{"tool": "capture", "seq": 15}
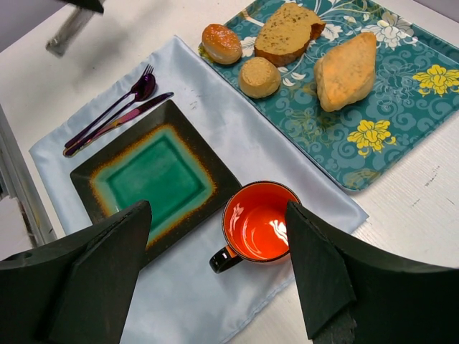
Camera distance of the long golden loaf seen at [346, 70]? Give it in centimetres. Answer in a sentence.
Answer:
The long golden loaf seen at [346, 70] appears at a camera distance of 38cm.
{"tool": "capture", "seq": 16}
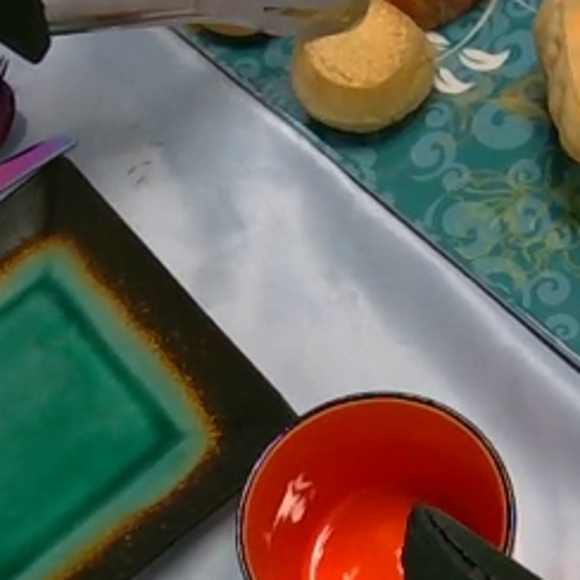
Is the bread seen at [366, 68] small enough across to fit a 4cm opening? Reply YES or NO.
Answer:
NO
